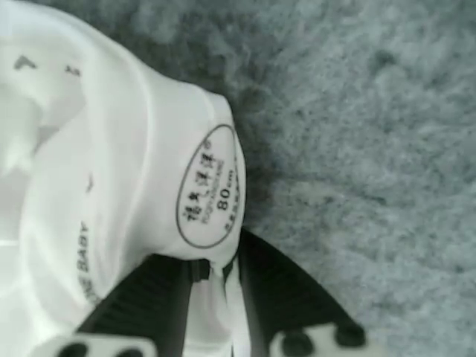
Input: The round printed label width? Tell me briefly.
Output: Measured across, the round printed label comes to 1.7 centimeters.
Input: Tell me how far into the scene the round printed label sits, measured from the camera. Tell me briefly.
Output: The distance between the lens and the round printed label is 9.5 centimeters.
